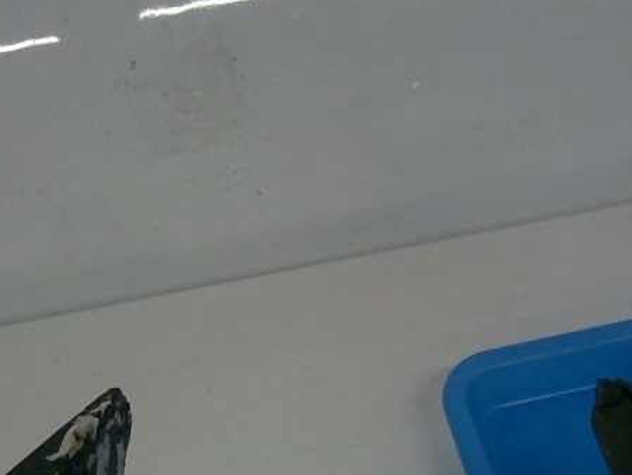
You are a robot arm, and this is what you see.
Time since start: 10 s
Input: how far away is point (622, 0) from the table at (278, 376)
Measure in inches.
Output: 15.2
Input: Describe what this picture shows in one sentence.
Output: A pale flat surface meets a smooth grey surface behind it, with part of a blue tray at the lower right and dark gripper tips at the bottom corners.
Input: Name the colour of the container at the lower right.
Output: Blue
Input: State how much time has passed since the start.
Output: 10 seconds
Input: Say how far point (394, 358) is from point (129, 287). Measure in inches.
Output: 10.2
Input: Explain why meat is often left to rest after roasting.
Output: Resting lets the juices settle back through the meat so that fewer run out when it is cut.
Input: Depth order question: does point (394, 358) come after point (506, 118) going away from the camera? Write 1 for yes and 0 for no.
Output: 0
